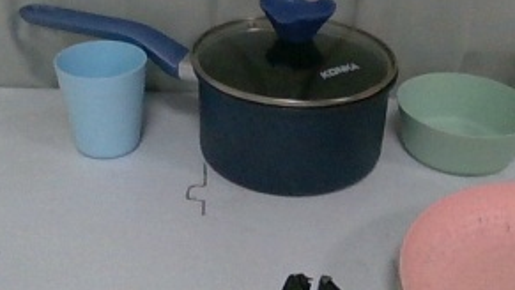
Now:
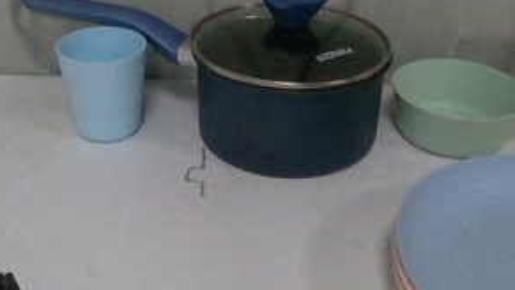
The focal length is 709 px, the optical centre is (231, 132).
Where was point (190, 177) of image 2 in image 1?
[191, 195]
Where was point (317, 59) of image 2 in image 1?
[321, 75]
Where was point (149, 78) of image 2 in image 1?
[149, 92]
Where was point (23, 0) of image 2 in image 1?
[22, 13]
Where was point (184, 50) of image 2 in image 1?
[185, 64]
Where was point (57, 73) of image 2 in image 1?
[56, 86]
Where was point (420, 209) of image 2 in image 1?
[426, 231]
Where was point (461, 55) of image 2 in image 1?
[466, 69]
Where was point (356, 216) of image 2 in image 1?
[361, 237]
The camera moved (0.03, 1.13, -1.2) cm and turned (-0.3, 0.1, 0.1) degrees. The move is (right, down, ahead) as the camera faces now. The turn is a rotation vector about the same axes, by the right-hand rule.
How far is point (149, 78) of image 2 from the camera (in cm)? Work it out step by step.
Same point in image 1: (149, 92)
Lens distortion: small
With the camera's turn undone = (149, 92) rotated by (0.3, -0.1, -0.1) degrees = (148, 88)
Shift in y = 88 - 78 = 10 px
Pixels from centre = 88 - 132 = -44 px
Depth = (focal length · move down - pixels from centre · move ahead) / shift = (709 · 1.13 - (-44) · (-1.2)) / 10 = (801.17 - 52.8) / 10 = 748.37 / 10 = 74.8 cm
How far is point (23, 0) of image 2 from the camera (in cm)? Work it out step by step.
Same point in image 1: (22, 13)
Lens distortion: small
With the camera's turn undone = (22, 13) rotated by (0.3, -0.1, -0.1) degrees = (20, 9)
Shift in y = 9 - 0 = 9 px, too small to triangulate
Depth by eye ≈ 65.8 cm
